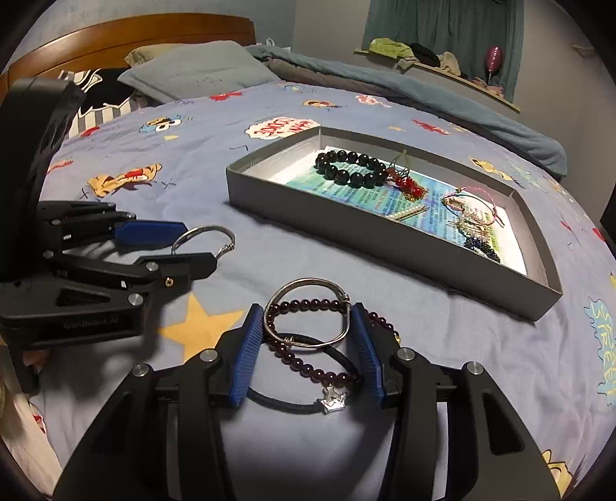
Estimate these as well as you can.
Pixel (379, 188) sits 0.24 metres from the camera.
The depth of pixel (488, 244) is 0.18 metres.
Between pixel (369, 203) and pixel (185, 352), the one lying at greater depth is pixel (369, 203).
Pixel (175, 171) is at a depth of 0.25 metres.
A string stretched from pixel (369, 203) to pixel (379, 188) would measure 0.04 metres.
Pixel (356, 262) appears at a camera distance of 0.16 metres.
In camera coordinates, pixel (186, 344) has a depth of 0.11 metres.
